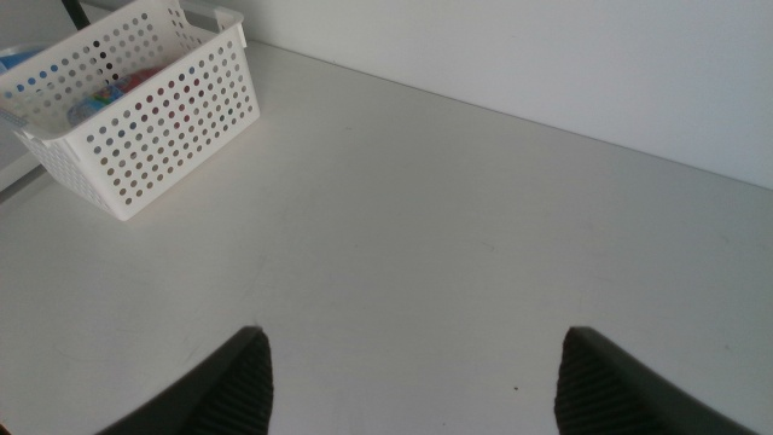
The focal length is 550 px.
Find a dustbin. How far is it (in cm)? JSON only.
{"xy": [157, 115], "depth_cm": 62.1}
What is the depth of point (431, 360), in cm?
49.8
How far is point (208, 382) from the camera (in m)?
0.09
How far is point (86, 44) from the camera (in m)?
0.70
